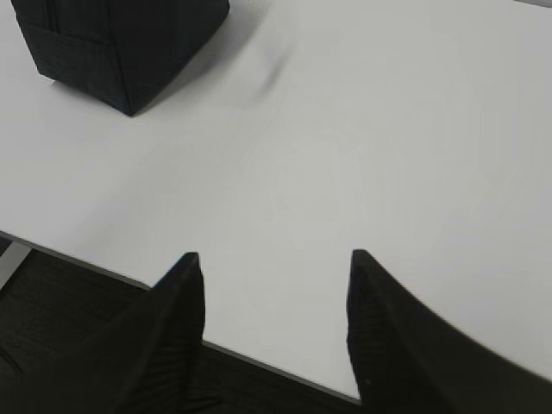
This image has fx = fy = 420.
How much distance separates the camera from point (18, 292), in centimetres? Approx. 105.4 centimetres.
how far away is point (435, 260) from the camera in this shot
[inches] Approx. 13.8 inches.
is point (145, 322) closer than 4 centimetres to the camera Nope.
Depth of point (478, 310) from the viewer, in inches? Approx. 12.9 inches.
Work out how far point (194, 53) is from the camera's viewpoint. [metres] Approx. 0.487 metres.
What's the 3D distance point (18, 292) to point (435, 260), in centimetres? Approx. 106.2 centimetres.
